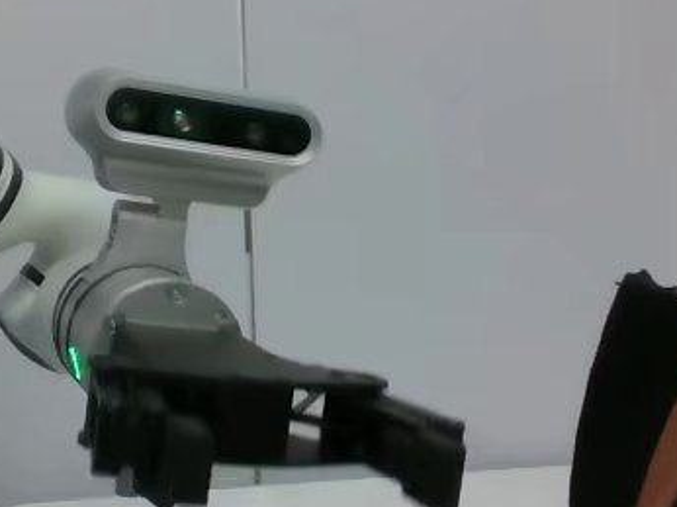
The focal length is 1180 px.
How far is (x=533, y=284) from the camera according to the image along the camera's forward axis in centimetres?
89.5

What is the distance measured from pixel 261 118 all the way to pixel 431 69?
1.273 ft

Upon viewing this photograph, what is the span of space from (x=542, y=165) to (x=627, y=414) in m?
0.567

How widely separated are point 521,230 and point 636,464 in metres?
0.567

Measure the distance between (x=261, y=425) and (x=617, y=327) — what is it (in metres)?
0.142

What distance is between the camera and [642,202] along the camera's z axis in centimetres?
90.3

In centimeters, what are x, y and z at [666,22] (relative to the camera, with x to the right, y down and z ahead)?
(23.7, -16.8, 89.1)

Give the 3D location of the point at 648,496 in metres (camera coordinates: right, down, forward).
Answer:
(0.080, 0.063, 0.315)

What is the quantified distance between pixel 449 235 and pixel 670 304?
55.7cm

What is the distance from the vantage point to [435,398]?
2.919 feet

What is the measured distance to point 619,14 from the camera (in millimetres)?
885

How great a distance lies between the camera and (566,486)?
0.858 m

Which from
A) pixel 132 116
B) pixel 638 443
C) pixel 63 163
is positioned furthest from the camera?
pixel 63 163

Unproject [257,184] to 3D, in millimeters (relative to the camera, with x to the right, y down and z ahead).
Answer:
(-35, -30, 515)

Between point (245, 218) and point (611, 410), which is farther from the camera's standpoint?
point (245, 218)

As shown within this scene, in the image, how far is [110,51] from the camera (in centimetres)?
82.6

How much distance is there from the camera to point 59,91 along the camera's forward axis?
0.822 metres

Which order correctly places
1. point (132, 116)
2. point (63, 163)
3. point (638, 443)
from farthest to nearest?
point (63, 163)
point (132, 116)
point (638, 443)

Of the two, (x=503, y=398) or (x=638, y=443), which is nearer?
(x=638, y=443)

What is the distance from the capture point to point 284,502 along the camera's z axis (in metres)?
0.826

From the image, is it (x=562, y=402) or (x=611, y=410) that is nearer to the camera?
(x=611, y=410)

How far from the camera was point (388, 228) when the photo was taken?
2.861 ft

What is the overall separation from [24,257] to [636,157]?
0.454 m
